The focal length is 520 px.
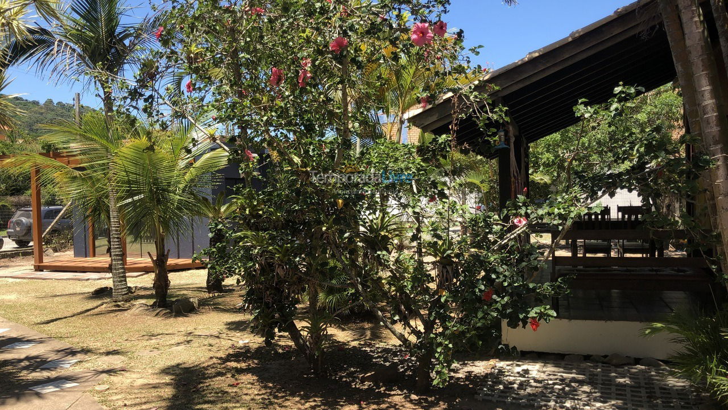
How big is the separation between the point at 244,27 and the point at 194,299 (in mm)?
5825

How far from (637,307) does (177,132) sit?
710cm

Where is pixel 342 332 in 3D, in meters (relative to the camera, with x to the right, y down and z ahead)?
(-0.31, 1.83, 7.45)

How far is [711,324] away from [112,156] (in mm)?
8376

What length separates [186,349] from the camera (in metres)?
6.50

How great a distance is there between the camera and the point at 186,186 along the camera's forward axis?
8.27 m

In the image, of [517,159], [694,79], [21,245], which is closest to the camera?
[694,79]

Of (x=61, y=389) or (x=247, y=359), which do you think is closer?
(x=61, y=389)

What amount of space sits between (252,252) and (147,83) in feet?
7.06

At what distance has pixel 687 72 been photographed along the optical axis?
14.6 feet

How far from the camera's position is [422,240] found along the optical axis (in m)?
4.66

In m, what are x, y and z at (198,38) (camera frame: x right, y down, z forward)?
(-1.75, -1.76, 5.47)

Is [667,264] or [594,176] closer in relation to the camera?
[594,176]

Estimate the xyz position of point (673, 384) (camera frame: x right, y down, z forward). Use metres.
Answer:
(2.93, 1.70, 4.90)

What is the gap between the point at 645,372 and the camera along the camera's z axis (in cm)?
529

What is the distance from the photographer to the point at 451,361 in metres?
4.32

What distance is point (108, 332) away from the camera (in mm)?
7328

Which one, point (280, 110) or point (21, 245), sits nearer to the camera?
point (280, 110)

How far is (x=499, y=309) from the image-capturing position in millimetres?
4137

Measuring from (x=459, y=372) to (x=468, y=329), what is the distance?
4.85 feet

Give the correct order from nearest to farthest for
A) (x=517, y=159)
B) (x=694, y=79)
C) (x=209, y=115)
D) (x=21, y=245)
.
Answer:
(x=694, y=79)
(x=209, y=115)
(x=517, y=159)
(x=21, y=245)

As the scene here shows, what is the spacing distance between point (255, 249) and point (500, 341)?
313 centimetres

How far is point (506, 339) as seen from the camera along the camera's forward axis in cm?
600
